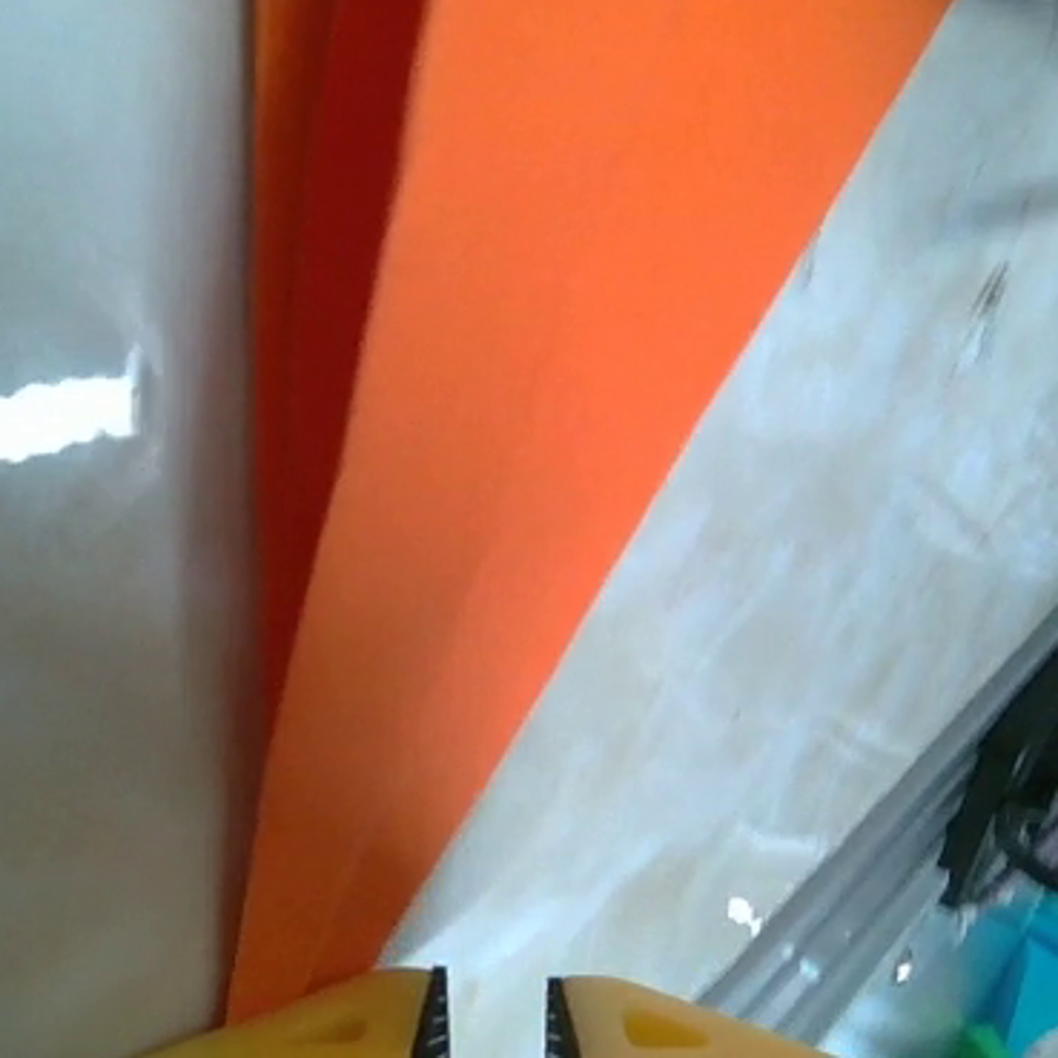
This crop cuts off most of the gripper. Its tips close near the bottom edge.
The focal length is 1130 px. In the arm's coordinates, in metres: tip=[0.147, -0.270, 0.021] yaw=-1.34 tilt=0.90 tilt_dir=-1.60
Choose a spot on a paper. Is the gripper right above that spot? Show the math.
Paper: pixel (566, 345)
Spot straight below the gripper: (410, 961)
Gap right in the picture ≈ 0.016 m
Gap up in the picture ≈ 0.053 m
Picture right, in the arm's axes = (cos(yaw), sin(yaw)) = (cos(-1.34), sin(-1.34)) = (0.229, -0.973)
Picture up, in the arm's axes = (-sin(yaw), cos(yaw)) = (0.973, 0.229)
Move = gap right × picture right + gap up × picture up = 0.016 × (0.229, -0.973) + 0.053 × (0.973, 0.229) = (0.055, -0.003) m
Target = tip + move = (0.147, -0.270) + (0.055, -0.003) = (0.202, -0.273) m
Distance to move = √(0.055² + (-0.003)²) = 0.055 m
Lined up (within 0.02 m)? 0.055 ≥ 0.02, so no
